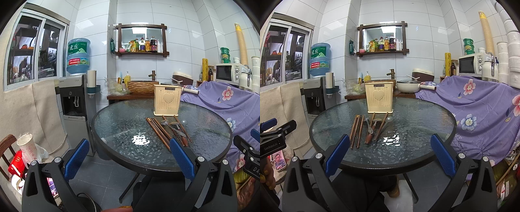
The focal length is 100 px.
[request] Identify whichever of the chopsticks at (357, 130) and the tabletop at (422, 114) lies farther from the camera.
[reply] The tabletop
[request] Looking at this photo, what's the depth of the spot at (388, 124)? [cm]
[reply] 39.6 centimeters
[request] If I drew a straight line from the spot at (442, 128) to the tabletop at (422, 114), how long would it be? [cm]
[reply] 16.6 centimeters
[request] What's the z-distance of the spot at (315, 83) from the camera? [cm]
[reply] 81.6 centimeters
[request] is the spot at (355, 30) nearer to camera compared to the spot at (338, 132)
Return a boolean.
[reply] False
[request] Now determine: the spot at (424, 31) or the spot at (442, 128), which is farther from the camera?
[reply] The spot at (424, 31)
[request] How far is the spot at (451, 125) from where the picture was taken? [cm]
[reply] 35.0 centimeters
